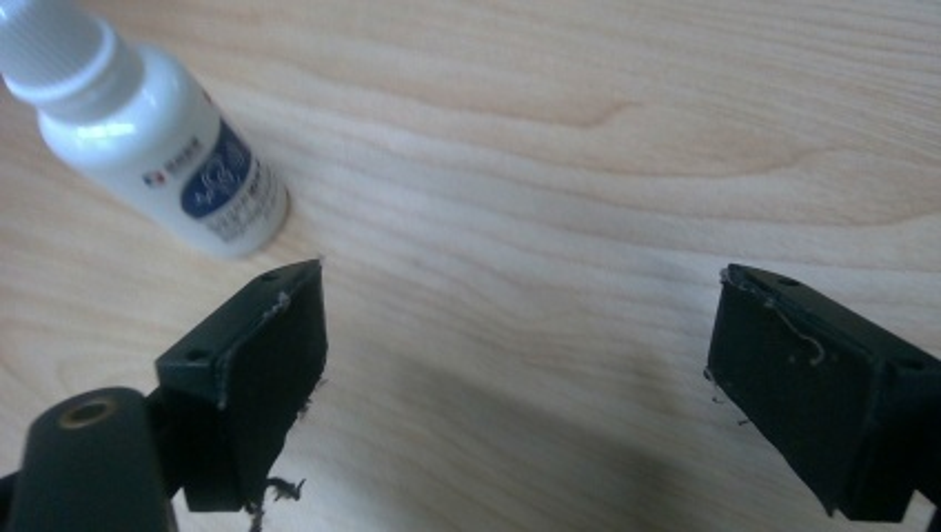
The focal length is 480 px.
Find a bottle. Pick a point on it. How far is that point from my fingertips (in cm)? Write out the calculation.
Where the fingertips would meet: at (507, 302), depth ≈ 11.2 cm
Bottle: at (163, 138), depth ≈ 9.6 cm
Forward = object depth − fingertip depth = 9.6 − 11.2 = -1.6 cm
Right of the fingertips ≈ -7.0 cm
Down from the fingertips ≈ -3.4 cm
Straight-line distance = √(forward² + right² + down²) = √((-1.6)² + (-7.0)² + (-3.4)²) = 7.9 cm
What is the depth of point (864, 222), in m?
0.12
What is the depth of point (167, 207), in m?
0.11
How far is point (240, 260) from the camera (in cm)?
13.7
